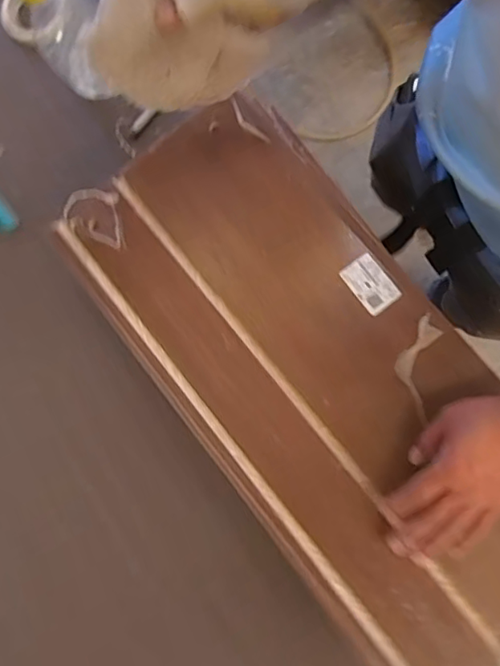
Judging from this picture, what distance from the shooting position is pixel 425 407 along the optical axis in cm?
57.4

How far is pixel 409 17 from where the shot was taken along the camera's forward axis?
1.337 metres

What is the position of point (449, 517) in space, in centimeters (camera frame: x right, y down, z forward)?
(18.2, 16.6, 51.6)

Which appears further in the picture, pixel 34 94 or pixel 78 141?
pixel 34 94

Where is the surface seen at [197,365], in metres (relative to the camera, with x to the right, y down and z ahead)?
(-0.054, 0.032, 0.638)

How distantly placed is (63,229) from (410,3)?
1169 millimetres

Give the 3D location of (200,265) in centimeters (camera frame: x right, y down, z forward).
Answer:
(-5.4, -7.9, 64.3)

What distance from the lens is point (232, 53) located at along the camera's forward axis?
52.2 centimetres

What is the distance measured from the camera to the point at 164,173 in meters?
0.650

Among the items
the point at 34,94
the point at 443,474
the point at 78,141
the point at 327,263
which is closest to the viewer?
the point at 443,474

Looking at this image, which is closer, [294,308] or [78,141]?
[294,308]

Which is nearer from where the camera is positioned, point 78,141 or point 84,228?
point 84,228

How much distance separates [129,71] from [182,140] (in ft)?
0.477

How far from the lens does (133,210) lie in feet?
2.148

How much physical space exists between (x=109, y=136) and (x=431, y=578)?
72.1 centimetres

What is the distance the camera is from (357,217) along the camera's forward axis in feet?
2.171

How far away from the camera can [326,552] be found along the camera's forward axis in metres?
0.591

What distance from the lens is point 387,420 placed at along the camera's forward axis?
0.584 meters

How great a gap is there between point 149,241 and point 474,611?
511 millimetres

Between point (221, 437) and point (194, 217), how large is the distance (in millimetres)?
247

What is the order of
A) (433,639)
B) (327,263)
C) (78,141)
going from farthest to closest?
(78,141), (327,263), (433,639)

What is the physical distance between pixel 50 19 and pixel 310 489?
64.2cm

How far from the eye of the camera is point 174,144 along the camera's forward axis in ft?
2.119
